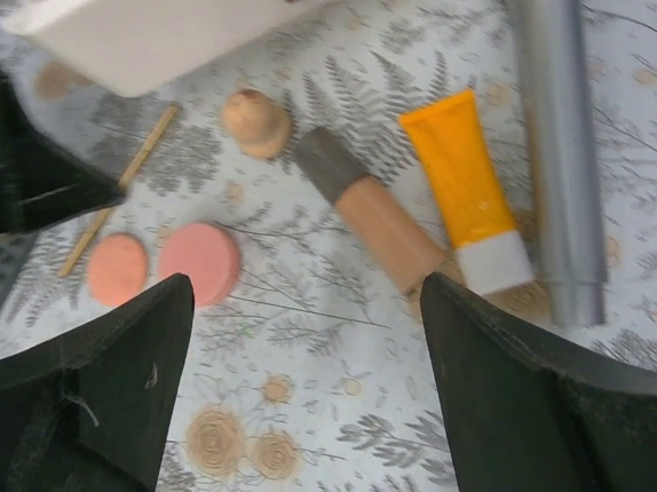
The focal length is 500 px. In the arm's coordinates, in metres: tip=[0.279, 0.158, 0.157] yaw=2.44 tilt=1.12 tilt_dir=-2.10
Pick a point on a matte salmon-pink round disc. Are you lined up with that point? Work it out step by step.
Matte salmon-pink round disc: at (202, 254)
Going straight down, the gripper lands at: (397, 305)
Offset right in the picture ≈ -0.122 m
Offset up in the picture ≈ 0.034 m
Picture right, in the arm's axes = (cos(yaw), sin(yaw)) = (cos(2.44), sin(2.44)) = (-0.764, 0.645)
Picture up, in the arm's axes = (-sin(yaw), cos(yaw)) = (-0.645, -0.764)
Move = offset right × picture right + offset up × picture up = -0.122 × (-0.764, 0.645) + 0.034 × (-0.645, -0.764) = (0.071, -0.105) m
Target = tip + move = (0.279, 0.158) + (0.071, -0.105) = (0.350, 0.053) m
Length of the move = √(0.071² + (-0.105)²) = 0.127 m
Lined up (within 0.02 m)? 0.127 ≥ 0.02, so no
